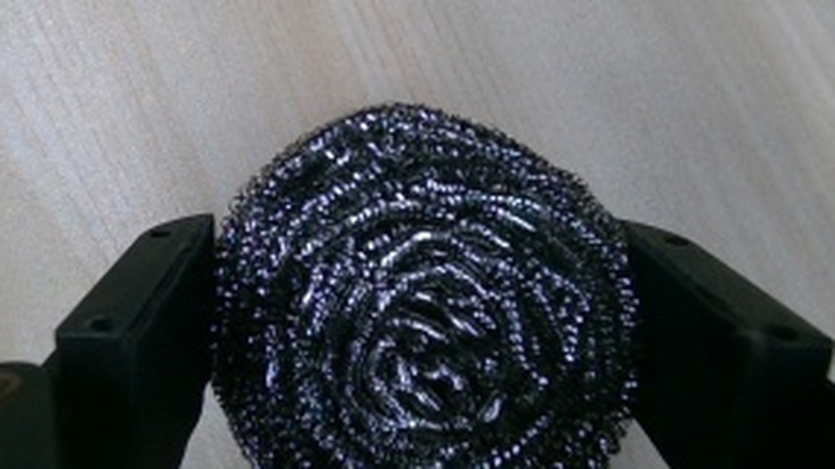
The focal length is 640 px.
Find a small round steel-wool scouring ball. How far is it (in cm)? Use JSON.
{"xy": [426, 364], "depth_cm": 6.7}
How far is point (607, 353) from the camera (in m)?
0.070
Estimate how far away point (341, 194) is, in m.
0.070
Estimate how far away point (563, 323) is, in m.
0.068
